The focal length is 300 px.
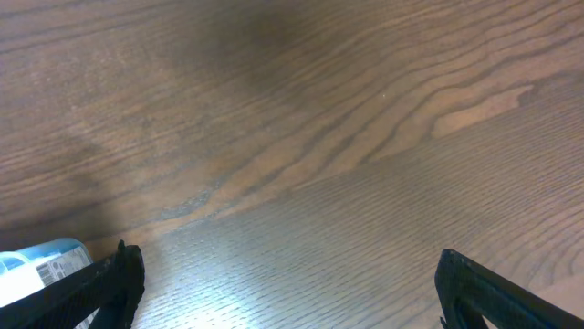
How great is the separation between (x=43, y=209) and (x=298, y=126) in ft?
0.772

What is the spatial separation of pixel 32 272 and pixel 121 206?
0.075 meters

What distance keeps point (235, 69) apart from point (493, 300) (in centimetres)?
25.6

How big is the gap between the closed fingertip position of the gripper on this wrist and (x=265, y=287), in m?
0.192

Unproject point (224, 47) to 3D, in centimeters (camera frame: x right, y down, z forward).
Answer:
(-6.1, -10.7, 27.4)

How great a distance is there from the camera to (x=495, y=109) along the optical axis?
29.7 centimetres

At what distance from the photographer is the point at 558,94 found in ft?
1.001

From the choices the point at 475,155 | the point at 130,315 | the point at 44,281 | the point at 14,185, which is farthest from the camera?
the point at 475,155

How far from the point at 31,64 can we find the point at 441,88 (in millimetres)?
379

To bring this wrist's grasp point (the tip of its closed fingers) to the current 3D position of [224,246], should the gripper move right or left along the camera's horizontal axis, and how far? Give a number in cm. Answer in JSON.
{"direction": "left", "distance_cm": 5.8}

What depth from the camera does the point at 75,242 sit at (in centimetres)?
24.8

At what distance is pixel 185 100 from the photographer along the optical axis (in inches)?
10.59

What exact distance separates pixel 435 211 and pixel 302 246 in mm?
134

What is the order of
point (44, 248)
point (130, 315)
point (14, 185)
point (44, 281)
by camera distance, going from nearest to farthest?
point (130, 315), point (44, 281), point (44, 248), point (14, 185)

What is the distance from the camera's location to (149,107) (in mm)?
266

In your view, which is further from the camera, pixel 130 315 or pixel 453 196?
pixel 453 196

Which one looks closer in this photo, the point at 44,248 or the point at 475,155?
the point at 44,248

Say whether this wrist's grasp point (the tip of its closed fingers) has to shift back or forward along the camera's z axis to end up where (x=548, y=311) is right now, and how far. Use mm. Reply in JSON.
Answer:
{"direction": "back", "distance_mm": 35}

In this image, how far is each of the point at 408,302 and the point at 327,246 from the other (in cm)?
9.6

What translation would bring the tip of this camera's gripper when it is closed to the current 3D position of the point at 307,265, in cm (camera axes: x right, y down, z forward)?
(1.7, 6.0, 17.8)

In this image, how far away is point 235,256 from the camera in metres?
0.267

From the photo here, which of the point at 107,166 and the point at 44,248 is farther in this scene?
the point at 107,166

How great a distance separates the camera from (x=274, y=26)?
279 mm

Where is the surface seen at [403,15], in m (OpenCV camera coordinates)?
(0.114, -0.146, 0.292)

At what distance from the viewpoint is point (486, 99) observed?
29.7cm

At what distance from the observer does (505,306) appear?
67mm

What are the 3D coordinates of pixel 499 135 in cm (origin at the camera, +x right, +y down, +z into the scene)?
(21.3, -2.8, 29.7)
